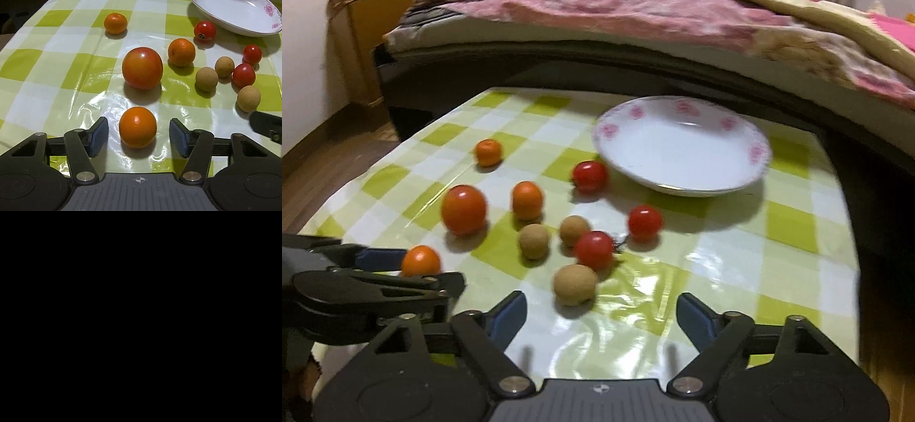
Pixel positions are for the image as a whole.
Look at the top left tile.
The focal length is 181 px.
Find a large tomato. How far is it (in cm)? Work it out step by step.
Location: (142, 67)
Opposite edges: (121, 68), (163, 68)
Size in pixels = 163 − 121 = 42 px
True size ≈ 4.2 cm
Distance from the camera = focal length × true size ÷ size in pixels = 181 × 4.2 ÷ 42 = 18.1 cm
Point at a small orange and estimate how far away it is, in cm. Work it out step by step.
Location: (137, 127)
Opposite edges: (137, 106), (137, 148)
Size in pixels = 148 − 106 = 42 px
True size ≈ 3.6 cm
Distance from the camera = focal length × true size ÷ size in pixels = 181 × 3.6 ÷ 42 = 15.5 cm
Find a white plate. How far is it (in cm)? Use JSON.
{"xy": [234, 6], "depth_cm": 29.9}
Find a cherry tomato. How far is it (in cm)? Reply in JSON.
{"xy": [204, 31], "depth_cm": 23.0}
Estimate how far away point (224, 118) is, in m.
0.174
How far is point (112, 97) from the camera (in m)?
0.192
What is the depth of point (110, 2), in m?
0.316
